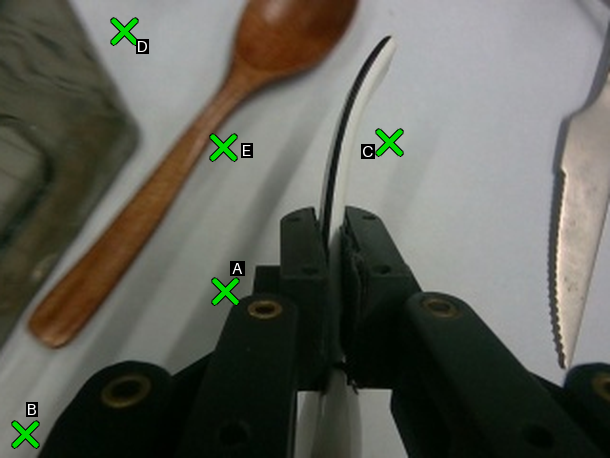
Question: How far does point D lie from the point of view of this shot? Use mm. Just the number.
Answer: 169

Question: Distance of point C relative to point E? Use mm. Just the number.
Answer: 64

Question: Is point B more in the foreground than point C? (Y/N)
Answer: Y

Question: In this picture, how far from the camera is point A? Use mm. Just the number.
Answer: 140

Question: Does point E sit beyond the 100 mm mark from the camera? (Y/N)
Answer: Y

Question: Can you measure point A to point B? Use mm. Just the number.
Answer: 74

